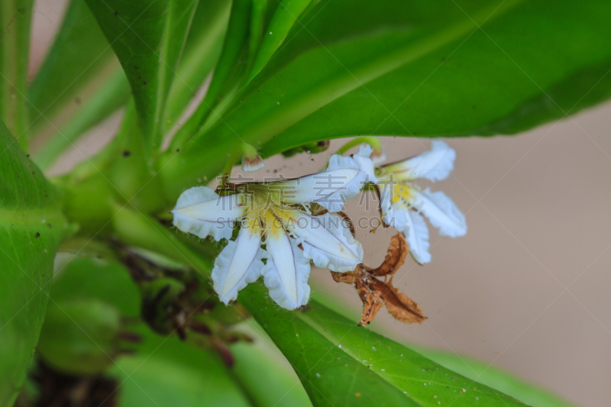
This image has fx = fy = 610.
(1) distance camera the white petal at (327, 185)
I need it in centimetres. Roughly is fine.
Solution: 7
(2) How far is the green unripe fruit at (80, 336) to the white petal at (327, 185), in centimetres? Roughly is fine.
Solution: 4
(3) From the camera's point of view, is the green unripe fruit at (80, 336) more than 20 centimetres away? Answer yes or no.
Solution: no
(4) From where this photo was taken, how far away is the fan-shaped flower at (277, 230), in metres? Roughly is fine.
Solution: 0.07
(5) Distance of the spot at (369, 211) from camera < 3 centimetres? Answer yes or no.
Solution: no
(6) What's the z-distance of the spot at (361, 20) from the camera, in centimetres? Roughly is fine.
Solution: 7
